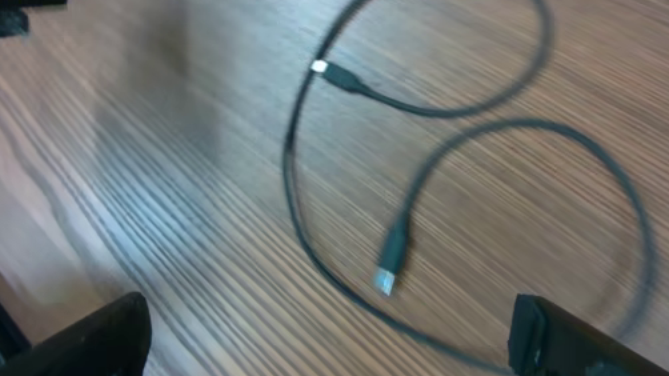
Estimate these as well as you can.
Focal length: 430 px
### Moving forward 14 centimetres along where it's aimed, does the hand stay short of the small plug @ (333,72)? Return a boolean.
true

